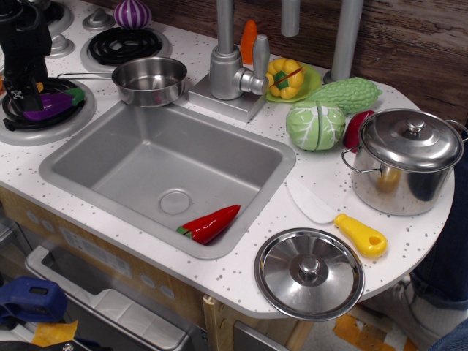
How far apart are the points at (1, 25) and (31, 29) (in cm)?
2.7
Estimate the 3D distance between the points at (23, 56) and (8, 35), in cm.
2.6
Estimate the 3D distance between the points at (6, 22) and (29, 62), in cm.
4.5
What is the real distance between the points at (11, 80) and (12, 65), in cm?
1.8
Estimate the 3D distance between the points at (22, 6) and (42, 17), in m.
0.021
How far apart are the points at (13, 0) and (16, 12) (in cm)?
1.1
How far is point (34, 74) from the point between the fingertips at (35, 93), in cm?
2.9
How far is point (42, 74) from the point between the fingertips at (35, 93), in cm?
2.9
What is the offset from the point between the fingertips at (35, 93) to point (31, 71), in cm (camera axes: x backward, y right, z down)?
-0.8, -0.8, -2.9
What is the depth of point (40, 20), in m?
0.457
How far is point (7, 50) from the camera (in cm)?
46.8
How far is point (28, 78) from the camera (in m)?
0.473
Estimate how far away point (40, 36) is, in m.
0.462
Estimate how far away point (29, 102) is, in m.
0.500
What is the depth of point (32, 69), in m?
0.537
